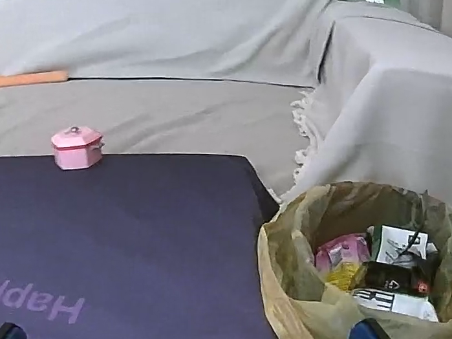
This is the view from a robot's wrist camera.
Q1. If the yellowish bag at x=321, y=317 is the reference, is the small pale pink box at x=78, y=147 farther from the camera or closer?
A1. Farther.

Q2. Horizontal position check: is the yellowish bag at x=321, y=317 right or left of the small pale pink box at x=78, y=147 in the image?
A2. Right.

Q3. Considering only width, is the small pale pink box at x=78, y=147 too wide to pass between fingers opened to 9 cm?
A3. No.

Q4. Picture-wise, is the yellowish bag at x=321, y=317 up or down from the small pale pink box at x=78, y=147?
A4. Down.

